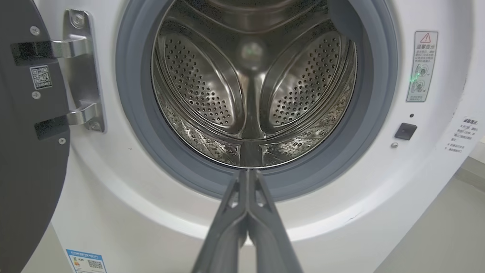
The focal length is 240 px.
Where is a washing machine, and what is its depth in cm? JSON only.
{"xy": [426, 187], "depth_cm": 34.6}
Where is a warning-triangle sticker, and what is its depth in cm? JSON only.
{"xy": [422, 66], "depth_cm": 27.0}
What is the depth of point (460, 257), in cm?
80.1
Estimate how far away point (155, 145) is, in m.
0.334
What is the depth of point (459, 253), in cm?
81.5
